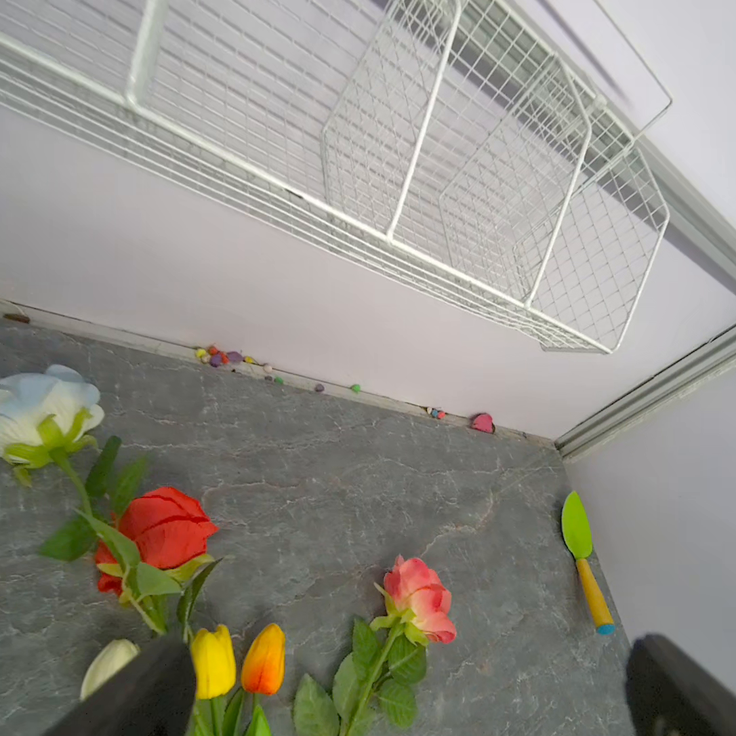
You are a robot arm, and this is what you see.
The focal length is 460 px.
The gripper is over the pinkish-red bloom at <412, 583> and must go to the red rose at <168, 526>. Which way across the image should it move, right or left? Answer: Left
Which side of the red rose at <168, 526> needs a block so the pinkish-red bloom can't slide sideways into it, right or left, from the camera's view? Answer: Right
